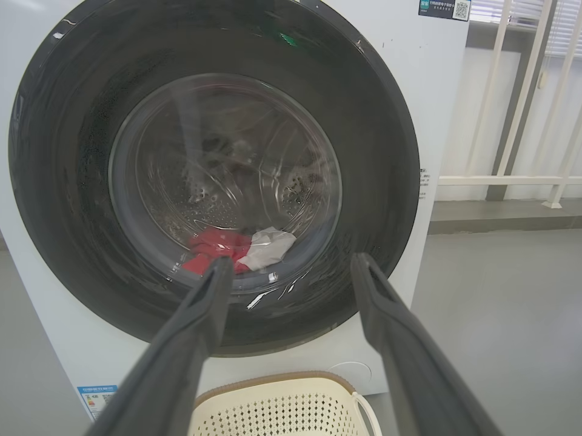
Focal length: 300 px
How far into the scene is the surface at (x=484, y=46), counting from the camera? 1.155 m.
What depth would a depth sensor at the camera report for the surface at (x=217, y=143)? 0.396 m.
In this picture, how far from the camera is the surface at (x=25, y=384)? 0.629 m.
Depth difference? the surface at (x=212, y=148) vs. the surface at (x=286, y=54). 0.107 m.
If I'm looking through this camera, how far away is the surface at (x=557, y=142)? 1.347 m.
